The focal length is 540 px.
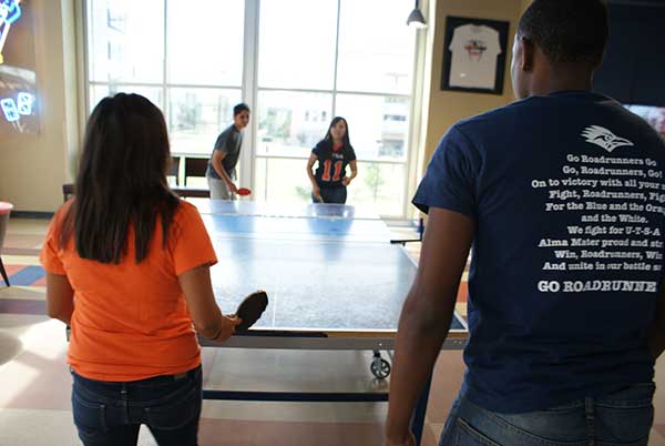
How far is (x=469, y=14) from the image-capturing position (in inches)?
274

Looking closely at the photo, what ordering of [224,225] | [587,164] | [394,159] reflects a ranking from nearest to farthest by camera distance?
[587,164] → [224,225] → [394,159]

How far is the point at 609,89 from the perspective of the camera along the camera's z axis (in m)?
6.05

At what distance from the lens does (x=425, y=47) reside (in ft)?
24.7

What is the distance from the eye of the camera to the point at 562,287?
84cm

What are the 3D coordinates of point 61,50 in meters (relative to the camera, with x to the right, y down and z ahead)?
(-3.50, -2.23, 6.96)

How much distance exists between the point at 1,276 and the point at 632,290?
4784 millimetres

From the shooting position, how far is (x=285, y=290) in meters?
2.06

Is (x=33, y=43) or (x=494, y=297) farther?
(x=33, y=43)

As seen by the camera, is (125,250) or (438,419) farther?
(438,419)

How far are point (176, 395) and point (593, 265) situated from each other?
97cm

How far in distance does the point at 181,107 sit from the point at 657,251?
7477 mm

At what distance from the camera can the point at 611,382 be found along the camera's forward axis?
0.87 meters

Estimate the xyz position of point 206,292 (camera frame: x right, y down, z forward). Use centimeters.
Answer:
(-28, 16, 121)

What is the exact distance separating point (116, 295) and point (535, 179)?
90cm

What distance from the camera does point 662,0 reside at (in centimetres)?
570

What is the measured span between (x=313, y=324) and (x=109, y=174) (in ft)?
2.74

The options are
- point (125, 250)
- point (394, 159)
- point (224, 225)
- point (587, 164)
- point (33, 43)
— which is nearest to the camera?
point (587, 164)

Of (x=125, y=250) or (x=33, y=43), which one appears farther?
(x=33, y=43)

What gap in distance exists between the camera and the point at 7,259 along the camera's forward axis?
5.06 meters

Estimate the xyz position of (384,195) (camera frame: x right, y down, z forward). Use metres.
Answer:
(0.77, -0.40, 8.02)

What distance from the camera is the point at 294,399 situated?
222 cm

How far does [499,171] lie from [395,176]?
23.6 ft
